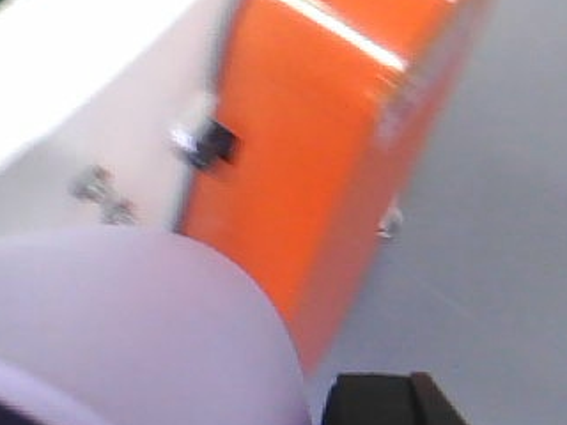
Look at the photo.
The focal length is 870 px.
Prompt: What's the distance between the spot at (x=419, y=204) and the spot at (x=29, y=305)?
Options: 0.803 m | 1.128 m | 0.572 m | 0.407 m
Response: 1.128 m

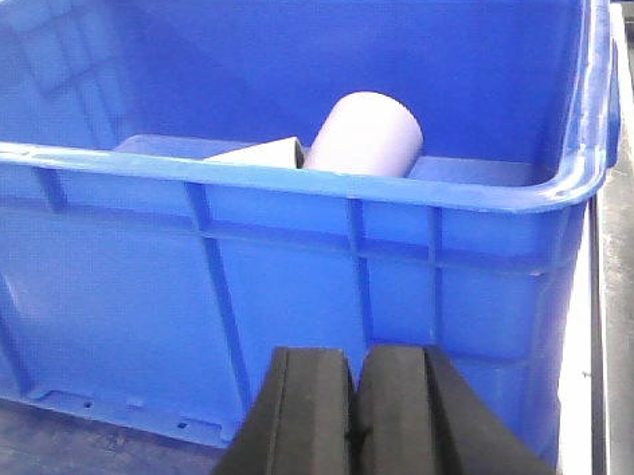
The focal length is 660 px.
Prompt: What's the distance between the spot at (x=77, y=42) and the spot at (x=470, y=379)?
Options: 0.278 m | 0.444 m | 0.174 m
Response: 0.444 m

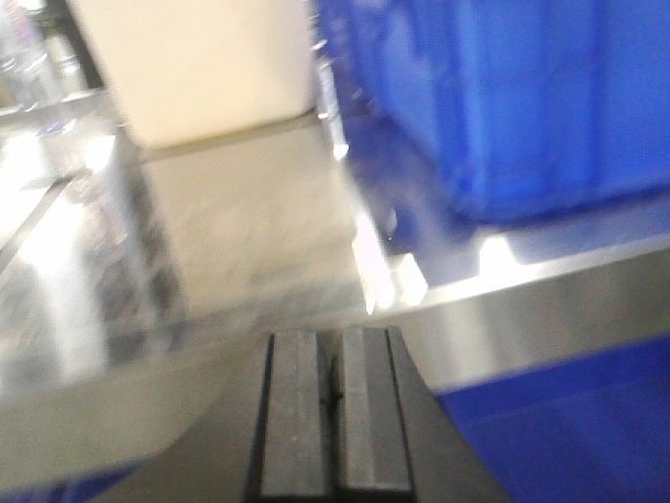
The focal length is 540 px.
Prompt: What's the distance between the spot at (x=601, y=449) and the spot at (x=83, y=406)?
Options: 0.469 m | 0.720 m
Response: 0.720 m

